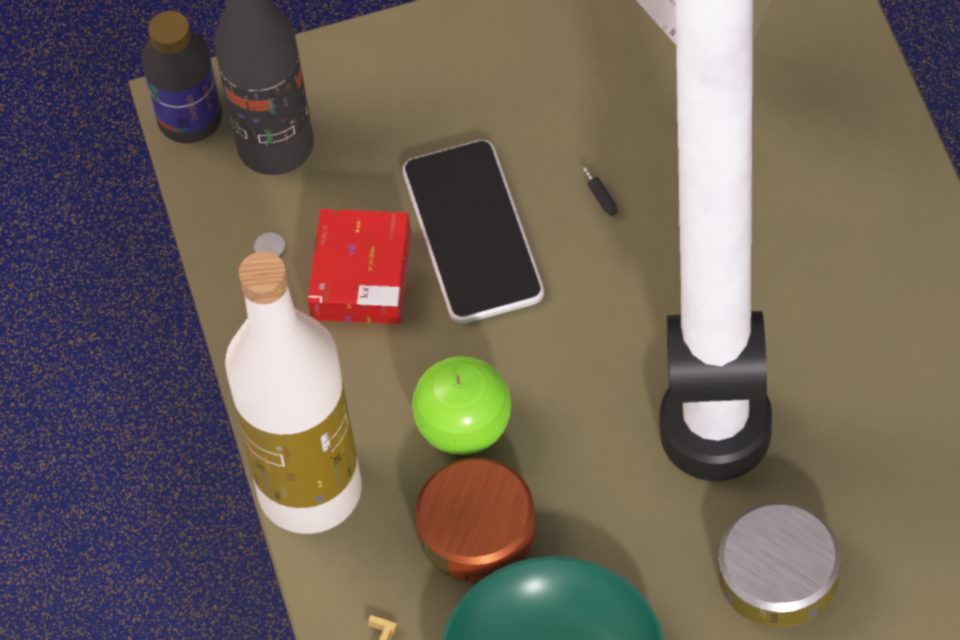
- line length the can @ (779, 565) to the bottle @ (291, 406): 0.4 metres
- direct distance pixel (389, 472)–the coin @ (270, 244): 0.2 metres
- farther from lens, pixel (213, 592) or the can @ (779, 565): pixel (213, 592)
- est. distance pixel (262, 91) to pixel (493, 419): 0.3 metres
